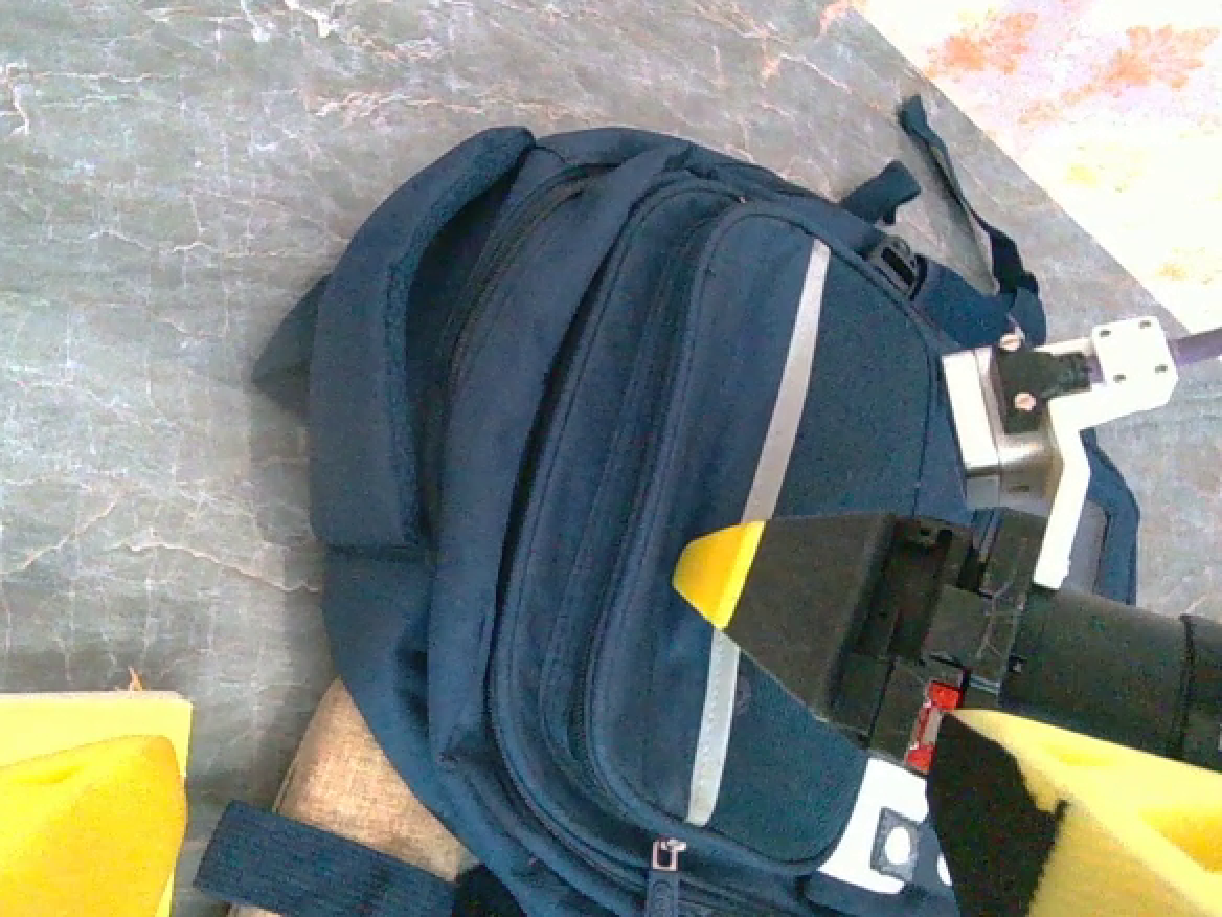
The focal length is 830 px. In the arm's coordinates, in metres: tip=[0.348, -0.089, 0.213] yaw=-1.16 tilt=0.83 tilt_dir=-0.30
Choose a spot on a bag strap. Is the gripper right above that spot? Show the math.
Bag strap: at (314, 878)
Going straight down, the gripper lands at: (192, 638)
Gap right in the image ~ 0.028 m
Gap up in the image ~ -0.066 m
Image right, in the arm's axes = (cos(yaw), sin(yaw)) = (cos(-1.16), sin(-1.16)) = (0.399, -0.917)
Image up, in the arm's axes = (-sin(yaw), cos(yaw)) = (0.917, 0.399)
Move = gap right * image right + gap up * image up = 0.028 * (0.399, -0.917) + (-0.066) * (0.917, 0.399) = (-0.049, -0.052) m
New position = tip + move = (0.348, -0.089) + (-0.049, -0.052) = (0.299, -0.141) m
Distance to move = sqrt((-0.049)**2 + (-0.052)**2) = 0.071 m
Lined up (within 0.02 m)? 0.071 >= 0.02, so no
